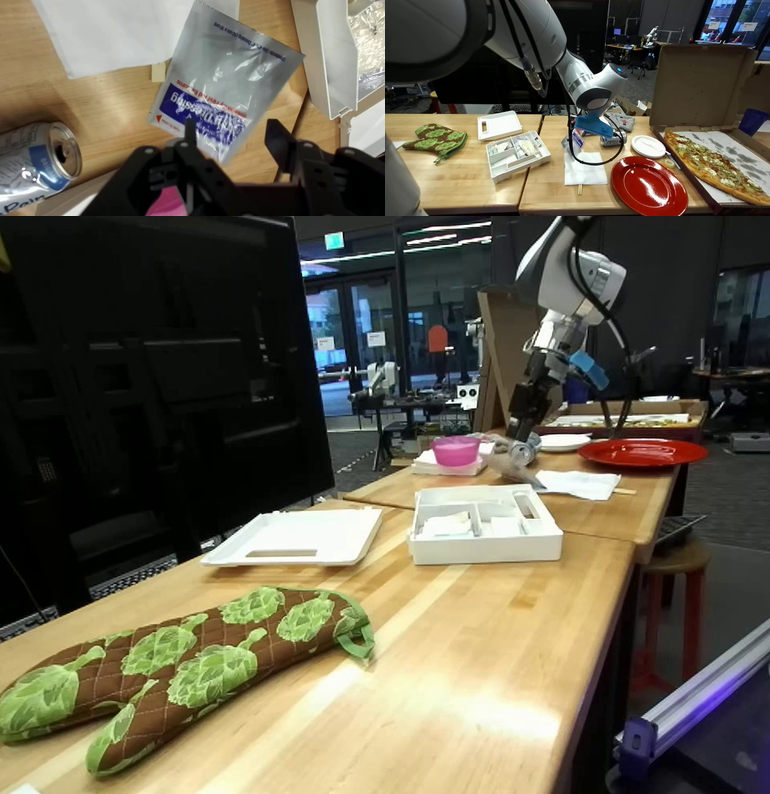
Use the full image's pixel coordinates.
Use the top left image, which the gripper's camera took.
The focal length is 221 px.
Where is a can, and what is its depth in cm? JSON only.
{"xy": [27, 164], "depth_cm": 17.1}
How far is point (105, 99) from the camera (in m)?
0.224
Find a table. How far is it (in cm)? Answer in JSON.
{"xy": [94, 102], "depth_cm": 22.1}
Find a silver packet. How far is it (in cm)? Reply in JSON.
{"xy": [222, 75], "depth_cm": 24.2}
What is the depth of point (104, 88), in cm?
21.7
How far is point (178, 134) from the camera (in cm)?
27.5
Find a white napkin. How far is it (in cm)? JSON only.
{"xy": [111, 33], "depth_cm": 18.7}
